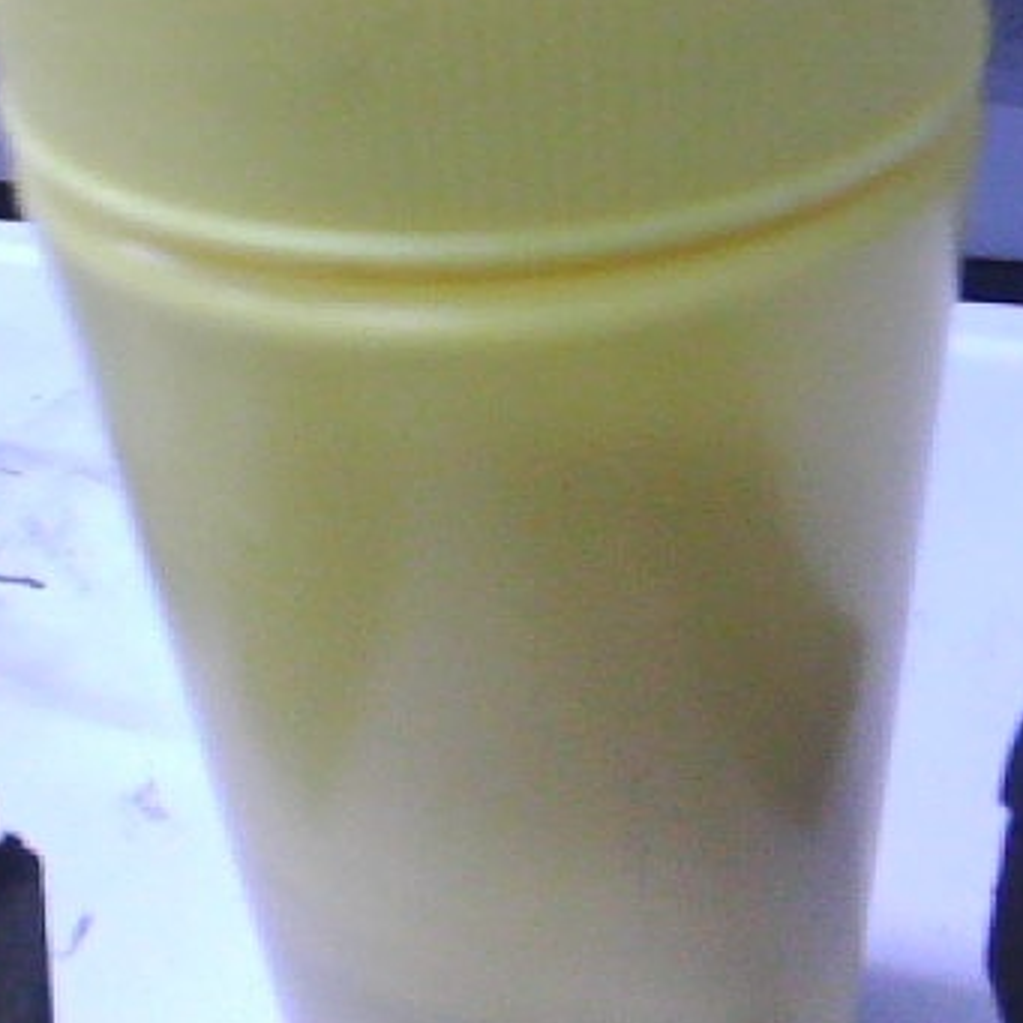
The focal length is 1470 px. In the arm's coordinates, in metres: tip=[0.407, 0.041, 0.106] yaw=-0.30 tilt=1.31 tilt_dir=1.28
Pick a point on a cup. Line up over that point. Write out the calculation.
Cup: pixel (496, 160)
Spot straight below the gripper: (514, 889)
Gap right in the image ≈ 0.003 m
Gap up in the image ≈ -0.002 m
Image right, in the arm's axes = (cos(yaw), sin(yaw)) = (cos(-0.30), sin(-0.30)) = (0.955, -0.296)
Image up, in the arm's axes = (-sin(yaw), cos(yaw)) = (0.296, 0.955)
Move = gap right * image right + gap up * image up = 0.003 * (0.955, -0.296) + (-0.002) * (0.296, 0.955) = (0.002, -0.003) m
Target = tip + move = (0.407, 0.041) + (0.002, -0.003) = (0.409, 0.038) m
Length of the move = sqrt(0.002^2 + (-0.003)^2) = 0.004 m
Lined up to begin with (within 0.02 m)? 0.004 < 0.02, so yes
